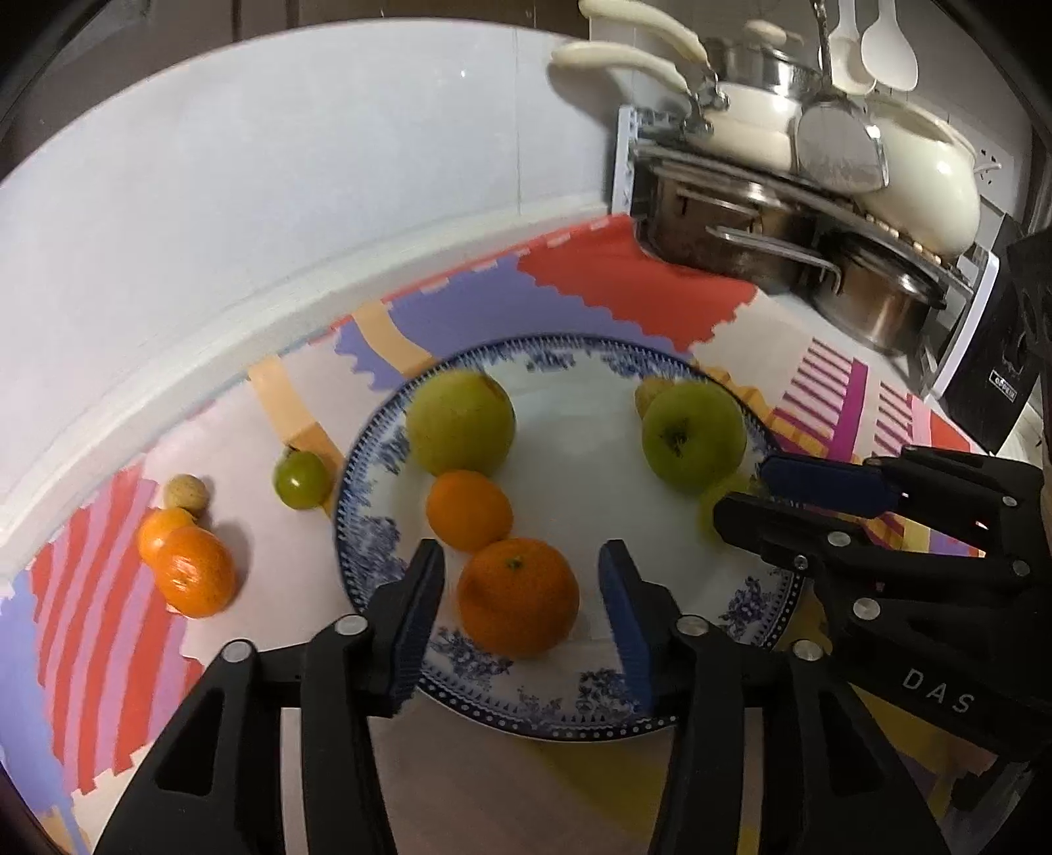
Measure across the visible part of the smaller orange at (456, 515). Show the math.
True size ≈ 3.1 cm
Edges: (431, 529), (502, 490)
Size in the image = √((502 - 431)² + (529 - 490)²) = 81 px
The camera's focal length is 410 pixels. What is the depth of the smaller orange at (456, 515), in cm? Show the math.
Distance from the camera = focal length × true size / size in the image = 410 × 3.1 / 81 = 15.7 cm
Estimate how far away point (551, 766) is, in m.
0.10
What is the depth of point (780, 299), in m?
0.34
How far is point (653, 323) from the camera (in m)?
0.29
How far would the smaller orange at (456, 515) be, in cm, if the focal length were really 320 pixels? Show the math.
Distance from the camera = focal length × true size / size in the image = 320 × 3.1 / 81 = 12.2 cm
